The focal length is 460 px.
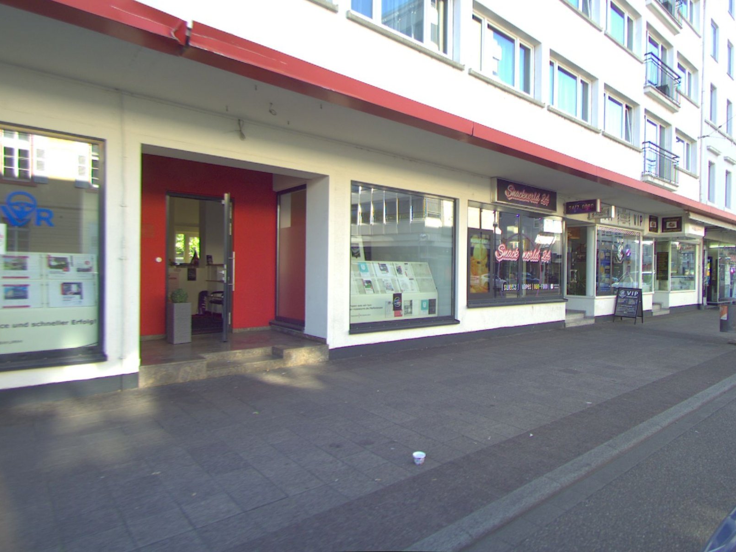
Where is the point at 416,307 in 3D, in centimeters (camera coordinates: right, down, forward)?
(94, 59, 888)

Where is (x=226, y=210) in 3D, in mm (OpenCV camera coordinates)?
(-2185, -980, 7185)

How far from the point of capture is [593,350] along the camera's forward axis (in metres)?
8.32

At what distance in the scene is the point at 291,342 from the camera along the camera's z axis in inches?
277

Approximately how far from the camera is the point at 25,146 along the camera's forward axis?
29.6ft

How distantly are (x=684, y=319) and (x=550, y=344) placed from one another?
302 inches

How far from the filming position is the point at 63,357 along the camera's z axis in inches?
198

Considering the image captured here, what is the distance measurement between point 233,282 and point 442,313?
4149 millimetres

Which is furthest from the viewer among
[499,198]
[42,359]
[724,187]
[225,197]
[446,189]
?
[724,187]

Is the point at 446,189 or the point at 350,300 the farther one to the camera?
the point at 446,189

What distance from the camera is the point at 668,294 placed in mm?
16472

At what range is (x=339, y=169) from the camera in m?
7.21

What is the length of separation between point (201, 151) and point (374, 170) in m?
2.79

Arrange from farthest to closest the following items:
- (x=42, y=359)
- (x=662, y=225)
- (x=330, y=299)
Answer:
(x=662, y=225) > (x=330, y=299) > (x=42, y=359)

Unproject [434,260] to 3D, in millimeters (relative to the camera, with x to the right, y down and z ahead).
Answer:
(1404, -317, 9591)

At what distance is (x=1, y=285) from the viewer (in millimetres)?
4972

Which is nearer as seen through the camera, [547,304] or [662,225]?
[547,304]

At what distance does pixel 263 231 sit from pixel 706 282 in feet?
62.1

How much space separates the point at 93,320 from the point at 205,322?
417 centimetres

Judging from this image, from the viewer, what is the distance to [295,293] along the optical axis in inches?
352

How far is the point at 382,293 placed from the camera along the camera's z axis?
8357 millimetres

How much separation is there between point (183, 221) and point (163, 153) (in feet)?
32.5

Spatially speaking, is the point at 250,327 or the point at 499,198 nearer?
the point at 250,327
